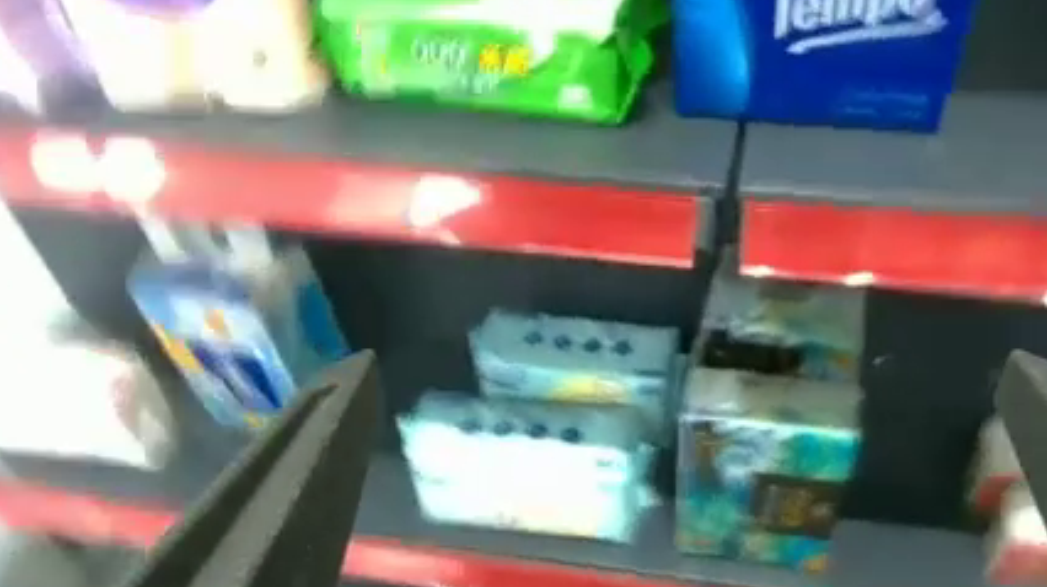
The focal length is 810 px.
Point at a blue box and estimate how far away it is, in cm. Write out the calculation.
Position in the image: (819, 38)
Edges: (677, 44), (962, 44)
Apparent size = 962 - 677 = 285 px
Actual size ≈ 15.5 cm
Distance from the camera = focal length × actual size / apparent size = 810 × 15.5 / 285 = 44.1 cm
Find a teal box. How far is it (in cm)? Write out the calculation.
Position in the image: (247, 327)
Edges: (174, 361), (314, 273)
Apparent size = √((314 - 174)² + (361 - 273)²) = 165 px
Actual size ≈ 16.0 cm
Distance from the camera = focal length × actual size / apparent size = 810 × 16.0 / 165 = 78.5 cm
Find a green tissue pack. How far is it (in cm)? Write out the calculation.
Position in the image: (514, 33)
Edges: (320, 39), (647, 39)
Apparent size = 647 - 320 = 327 px
Actual size ≈ 19.7 cm
Distance from the camera = focal length × actual size / apparent size = 810 × 19.7 / 327 = 48.8 cm
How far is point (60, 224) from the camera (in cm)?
89.2
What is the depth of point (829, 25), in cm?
43.6
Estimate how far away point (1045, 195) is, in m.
0.42
